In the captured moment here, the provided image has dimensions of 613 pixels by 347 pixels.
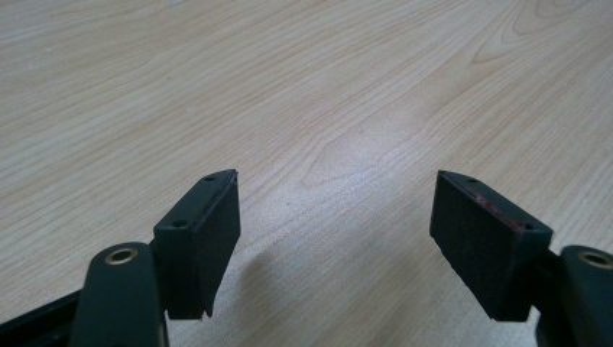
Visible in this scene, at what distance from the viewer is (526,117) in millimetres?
155

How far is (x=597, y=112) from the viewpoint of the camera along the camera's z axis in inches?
6.13

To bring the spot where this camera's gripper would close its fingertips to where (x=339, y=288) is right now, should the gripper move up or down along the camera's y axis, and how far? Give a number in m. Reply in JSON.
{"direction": "down", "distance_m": 0.033}

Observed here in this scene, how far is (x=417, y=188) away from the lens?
133 millimetres

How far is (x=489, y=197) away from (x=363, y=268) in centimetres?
5.3

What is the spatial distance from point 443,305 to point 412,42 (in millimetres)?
153

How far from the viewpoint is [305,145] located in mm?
148

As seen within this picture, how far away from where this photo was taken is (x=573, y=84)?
168 millimetres

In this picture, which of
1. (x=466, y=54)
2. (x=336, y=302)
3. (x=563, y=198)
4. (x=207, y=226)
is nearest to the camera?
(x=207, y=226)

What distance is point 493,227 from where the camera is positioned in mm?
71

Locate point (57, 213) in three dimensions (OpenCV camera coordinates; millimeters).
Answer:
(-104, 16, 129)

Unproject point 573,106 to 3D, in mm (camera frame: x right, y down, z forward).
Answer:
(136, -34, 158)

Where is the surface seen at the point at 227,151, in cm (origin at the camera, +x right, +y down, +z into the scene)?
(-3.7, -1.1, 14.7)

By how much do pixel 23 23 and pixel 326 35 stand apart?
0.675 feet

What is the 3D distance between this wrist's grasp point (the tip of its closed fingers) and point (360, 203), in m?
0.021

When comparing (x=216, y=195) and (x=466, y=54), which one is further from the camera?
(x=466, y=54)

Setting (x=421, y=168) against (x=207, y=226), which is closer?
(x=207, y=226)

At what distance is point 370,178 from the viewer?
0.137m

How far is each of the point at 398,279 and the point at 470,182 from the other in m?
0.046

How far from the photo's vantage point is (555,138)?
14.7 centimetres

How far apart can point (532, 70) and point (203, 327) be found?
20.9 cm

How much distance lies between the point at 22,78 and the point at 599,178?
0.298 m

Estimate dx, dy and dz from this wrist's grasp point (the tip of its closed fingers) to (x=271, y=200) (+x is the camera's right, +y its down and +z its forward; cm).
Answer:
(-2.4, 0.4, 1.8)

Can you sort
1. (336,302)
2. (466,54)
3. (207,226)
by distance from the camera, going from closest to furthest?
(207,226), (336,302), (466,54)

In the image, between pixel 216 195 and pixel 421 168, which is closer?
pixel 216 195

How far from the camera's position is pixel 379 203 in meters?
0.130

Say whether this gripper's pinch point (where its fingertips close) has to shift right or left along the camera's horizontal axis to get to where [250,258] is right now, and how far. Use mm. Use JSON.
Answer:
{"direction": "left", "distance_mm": 31}
